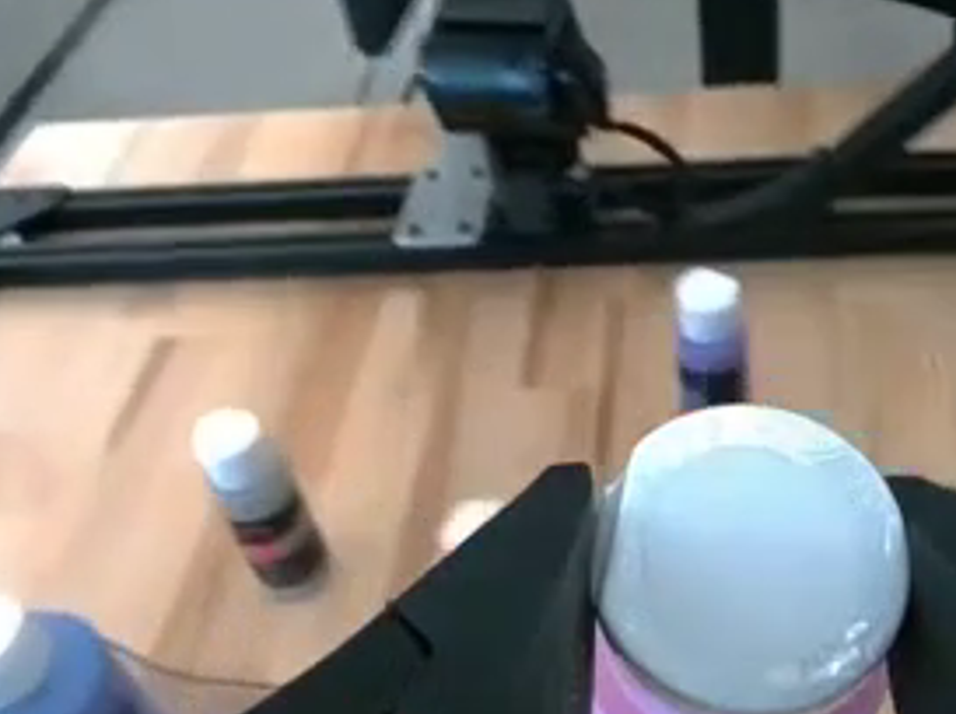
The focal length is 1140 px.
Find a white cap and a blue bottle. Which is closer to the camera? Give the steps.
White cap: at (758, 561), depth ≈ 9.2 cm
Blue bottle: at (36, 684), depth ≈ 33.0 cm
Depths: 9.2 < 33.0
Closer to the camera: white cap
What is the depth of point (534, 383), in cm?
60.3
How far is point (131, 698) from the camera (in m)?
0.36
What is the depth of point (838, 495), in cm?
9.5
